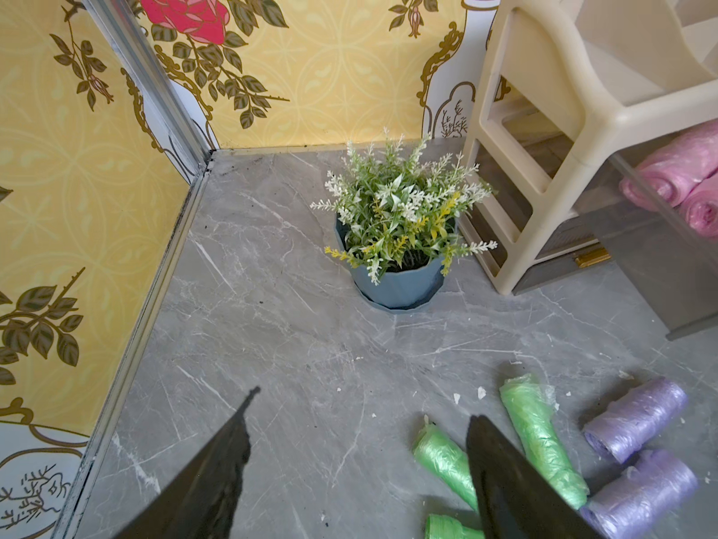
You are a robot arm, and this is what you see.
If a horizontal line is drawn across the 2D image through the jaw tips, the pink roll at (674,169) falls above it.
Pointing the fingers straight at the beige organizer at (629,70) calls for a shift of 237mm right and 109mm up.
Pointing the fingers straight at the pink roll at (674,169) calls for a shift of 248mm right and 43mm up.
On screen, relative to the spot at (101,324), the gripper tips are lower.
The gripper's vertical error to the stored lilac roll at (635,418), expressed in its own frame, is 175mm down.
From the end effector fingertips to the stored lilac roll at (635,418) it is 357mm.
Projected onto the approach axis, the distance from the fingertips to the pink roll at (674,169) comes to 174mm.
